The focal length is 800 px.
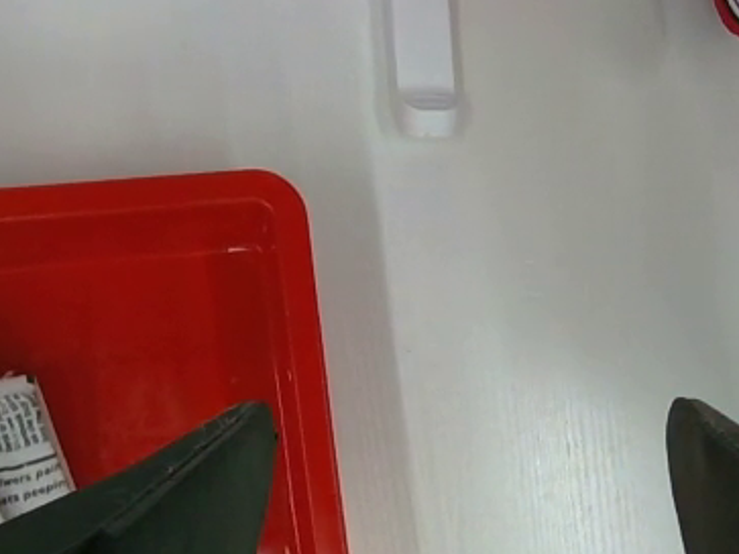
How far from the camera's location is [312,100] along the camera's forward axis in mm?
404

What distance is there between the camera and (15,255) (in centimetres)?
35.6

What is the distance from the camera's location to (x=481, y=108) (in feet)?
1.355

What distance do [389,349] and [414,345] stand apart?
12 mm

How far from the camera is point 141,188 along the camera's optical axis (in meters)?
0.317

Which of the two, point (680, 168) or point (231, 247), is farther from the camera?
point (680, 168)

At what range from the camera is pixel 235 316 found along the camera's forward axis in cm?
38.4

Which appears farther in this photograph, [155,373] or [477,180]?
[477,180]

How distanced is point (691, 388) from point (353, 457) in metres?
0.185

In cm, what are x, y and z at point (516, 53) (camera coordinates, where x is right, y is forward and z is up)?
(7.7, 41.8, 11.7)

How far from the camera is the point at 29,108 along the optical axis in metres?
0.390

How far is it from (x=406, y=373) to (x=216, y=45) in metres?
0.184

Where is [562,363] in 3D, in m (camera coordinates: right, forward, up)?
(0.101, 0.405, -0.045)

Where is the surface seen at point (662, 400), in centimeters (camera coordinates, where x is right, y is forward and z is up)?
(15.7, 41.0, -6.6)

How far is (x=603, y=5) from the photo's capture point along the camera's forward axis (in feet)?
1.397

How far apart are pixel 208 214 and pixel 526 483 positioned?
206mm

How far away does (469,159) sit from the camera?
0.410 m

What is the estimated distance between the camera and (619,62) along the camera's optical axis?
0.424m

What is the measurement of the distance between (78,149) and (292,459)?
0.575ft

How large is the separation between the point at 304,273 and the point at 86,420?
0.132 m

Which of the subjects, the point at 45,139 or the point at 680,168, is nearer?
the point at 45,139
